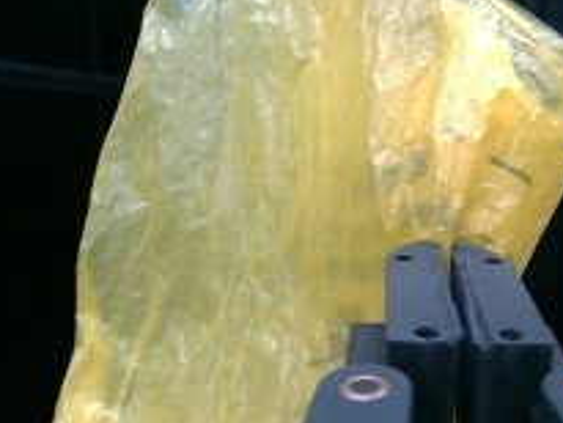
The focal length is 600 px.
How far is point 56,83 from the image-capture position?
1.247 meters

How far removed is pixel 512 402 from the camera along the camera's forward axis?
72 mm

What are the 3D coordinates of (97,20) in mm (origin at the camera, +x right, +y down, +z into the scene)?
(-363, -386, 1330)

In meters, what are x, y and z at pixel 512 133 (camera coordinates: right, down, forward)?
(0.050, -0.017, 0.125)

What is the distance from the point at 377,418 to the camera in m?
0.062

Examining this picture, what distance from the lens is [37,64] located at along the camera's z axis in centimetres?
122.9

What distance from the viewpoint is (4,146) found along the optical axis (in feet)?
3.954

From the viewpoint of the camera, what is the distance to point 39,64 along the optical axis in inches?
48.52

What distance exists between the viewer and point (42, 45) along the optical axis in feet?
4.050

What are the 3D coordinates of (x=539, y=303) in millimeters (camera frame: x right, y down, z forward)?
(895, 318, 1944)

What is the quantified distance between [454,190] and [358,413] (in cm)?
7.5

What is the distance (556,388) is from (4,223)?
126.9 centimetres

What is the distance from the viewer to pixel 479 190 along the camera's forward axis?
0.126 meters

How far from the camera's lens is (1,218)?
1.208 m
